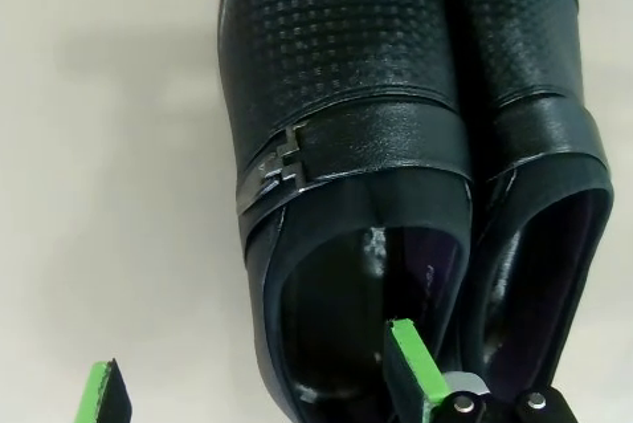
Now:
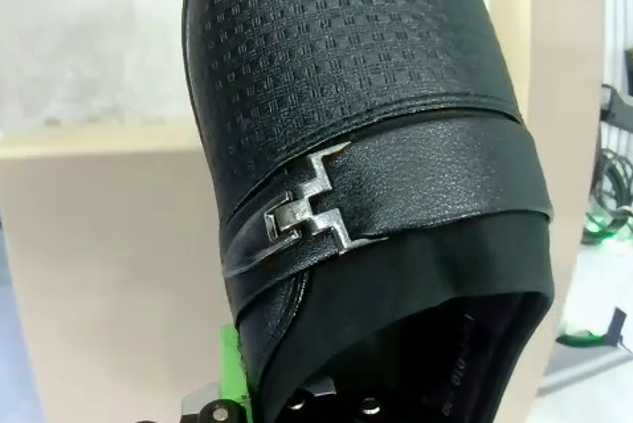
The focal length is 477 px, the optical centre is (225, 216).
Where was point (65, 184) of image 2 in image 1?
out of view
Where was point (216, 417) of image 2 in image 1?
on the gripper
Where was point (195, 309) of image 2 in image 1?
hidden
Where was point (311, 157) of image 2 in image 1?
moved
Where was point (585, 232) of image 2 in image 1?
out of view
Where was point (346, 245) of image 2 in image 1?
moved
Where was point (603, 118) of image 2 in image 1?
out of view
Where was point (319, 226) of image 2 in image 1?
moved
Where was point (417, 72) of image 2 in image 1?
moved
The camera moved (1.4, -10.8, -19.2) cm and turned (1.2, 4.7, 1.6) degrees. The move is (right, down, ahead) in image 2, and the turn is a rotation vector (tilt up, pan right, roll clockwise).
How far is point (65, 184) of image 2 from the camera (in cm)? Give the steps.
Match in image 1: out of view, so can't triangulate
Depth by eye ~ 36.7 cm
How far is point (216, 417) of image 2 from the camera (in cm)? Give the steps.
Match in image 1: it moves with the camera, so can't triangulate
Depth by eye ~ 10.3 cm
